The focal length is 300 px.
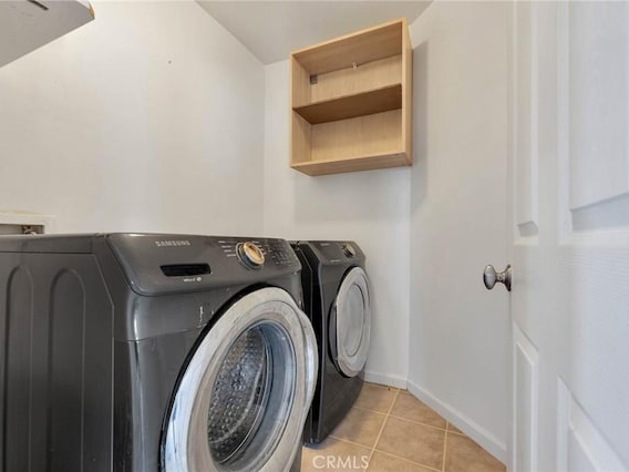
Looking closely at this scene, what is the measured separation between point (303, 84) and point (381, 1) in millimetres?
638

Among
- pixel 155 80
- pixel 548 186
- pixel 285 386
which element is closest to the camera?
pixel 548 186

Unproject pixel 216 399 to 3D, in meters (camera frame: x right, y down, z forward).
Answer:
(-0.26, 0.44, 0.82)

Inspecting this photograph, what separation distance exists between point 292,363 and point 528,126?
84 centimetres

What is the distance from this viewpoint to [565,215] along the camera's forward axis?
0.41m

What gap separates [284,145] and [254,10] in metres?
0.83

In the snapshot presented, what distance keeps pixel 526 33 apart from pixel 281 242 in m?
0.78

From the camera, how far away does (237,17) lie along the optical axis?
1.84m

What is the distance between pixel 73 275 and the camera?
621 millimetres

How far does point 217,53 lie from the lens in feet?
6.23

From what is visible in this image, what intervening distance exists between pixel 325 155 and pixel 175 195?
1.02 meters

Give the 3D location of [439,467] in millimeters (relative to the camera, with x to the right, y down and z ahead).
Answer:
(516, 953, 1213)

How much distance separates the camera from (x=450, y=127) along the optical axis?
4.96 ft

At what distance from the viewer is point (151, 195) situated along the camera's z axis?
4.91 feet

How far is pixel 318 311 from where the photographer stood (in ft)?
4.24

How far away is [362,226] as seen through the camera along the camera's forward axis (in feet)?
6.58

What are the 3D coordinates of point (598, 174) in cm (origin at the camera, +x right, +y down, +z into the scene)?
(31, -7, 31)

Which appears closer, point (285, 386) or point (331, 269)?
point (285, 386)

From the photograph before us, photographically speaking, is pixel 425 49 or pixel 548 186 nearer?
pixel 548 186

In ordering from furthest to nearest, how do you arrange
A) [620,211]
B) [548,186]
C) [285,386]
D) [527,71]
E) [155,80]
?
[155,80] > [285,386] > [527,71] > [548,186] > [620,211]

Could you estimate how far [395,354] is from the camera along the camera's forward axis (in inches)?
74.5

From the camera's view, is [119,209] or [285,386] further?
[119,209]

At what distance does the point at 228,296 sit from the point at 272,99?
2.03 metres
